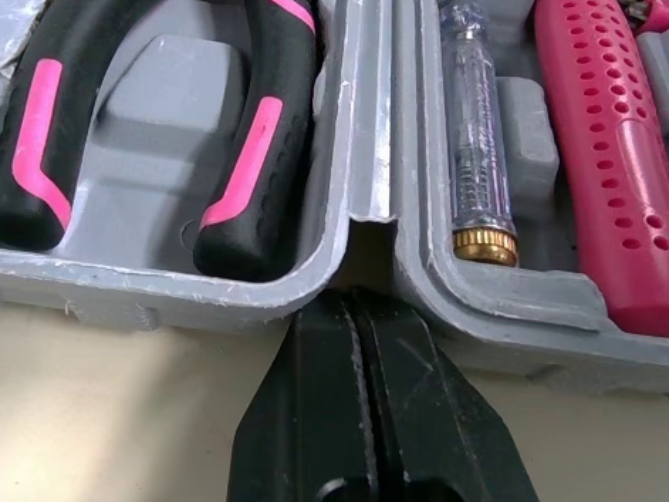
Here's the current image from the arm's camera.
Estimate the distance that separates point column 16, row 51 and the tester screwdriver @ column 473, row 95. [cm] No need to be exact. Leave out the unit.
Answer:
8
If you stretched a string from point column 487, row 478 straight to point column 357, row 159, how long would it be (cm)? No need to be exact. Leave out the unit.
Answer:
5
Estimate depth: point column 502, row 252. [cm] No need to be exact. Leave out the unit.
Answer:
9
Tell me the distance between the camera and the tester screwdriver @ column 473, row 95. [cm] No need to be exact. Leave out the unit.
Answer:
10
